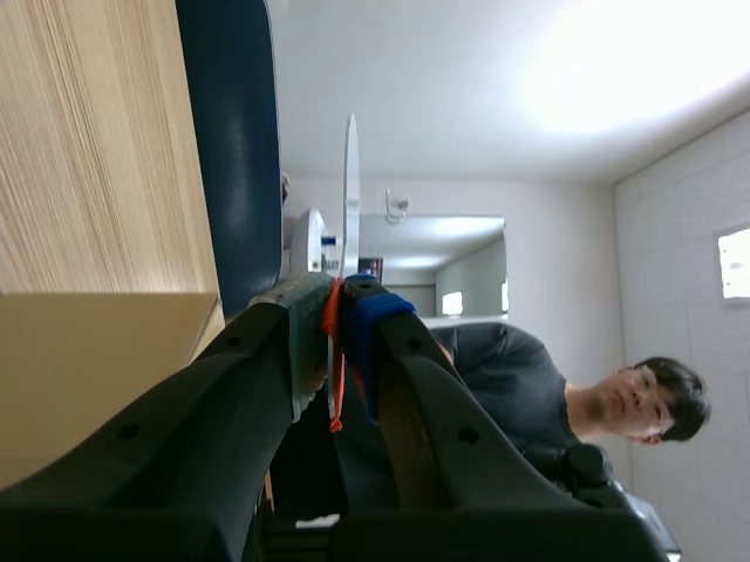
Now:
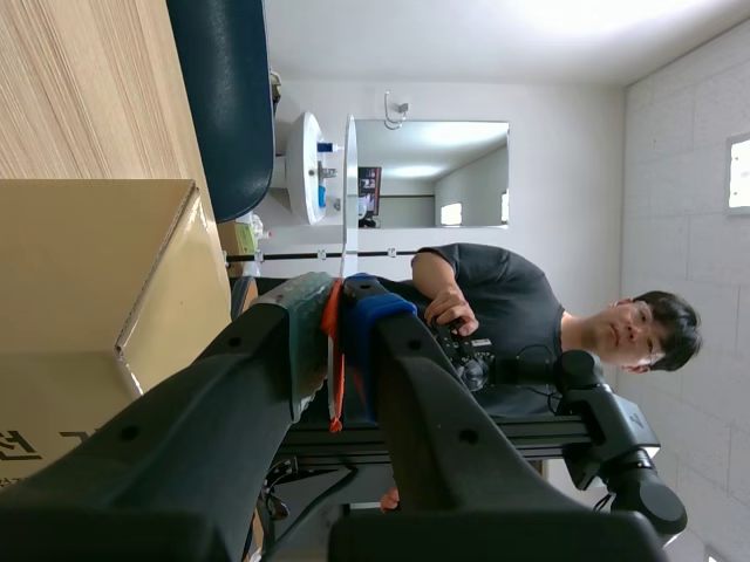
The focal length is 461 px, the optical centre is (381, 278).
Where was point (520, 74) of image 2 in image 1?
[513, 173]
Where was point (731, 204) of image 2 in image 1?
[725, 294]
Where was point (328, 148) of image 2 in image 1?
[332, 241]
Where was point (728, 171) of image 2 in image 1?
[718, 263]
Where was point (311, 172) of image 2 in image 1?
[314, 264]
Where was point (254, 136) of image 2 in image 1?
[265, 237]
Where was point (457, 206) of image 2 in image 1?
[458, 295]
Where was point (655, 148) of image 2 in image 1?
[646, 240]
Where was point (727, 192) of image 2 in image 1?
[720, 283]
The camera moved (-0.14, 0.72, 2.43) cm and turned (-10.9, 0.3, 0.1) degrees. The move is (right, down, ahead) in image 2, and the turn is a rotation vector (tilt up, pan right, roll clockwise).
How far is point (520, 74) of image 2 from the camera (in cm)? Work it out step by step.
Same point in image 1: (513, 173)
Lens distortion: small
With the camera's turn undone = (513, 173) rotated by (10.9, -0.3, -0.1) degrees = (519, 75)
Shift in x = 519 − 520 = -1 px, too small to triangulate
Estimated depth ≈ 239.9 cm
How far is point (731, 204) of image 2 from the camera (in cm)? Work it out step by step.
Same point in image 1: (725, 294)
Lens distortion: small
With the camera's turn undone = (725, 294) rotated by (10.9, -0.3, -0.1) degrees = (725, 205)
Shift in x = 725 − 731 = -6 px, too small to triangulate
Estimated depth ≈ 190.1 cm
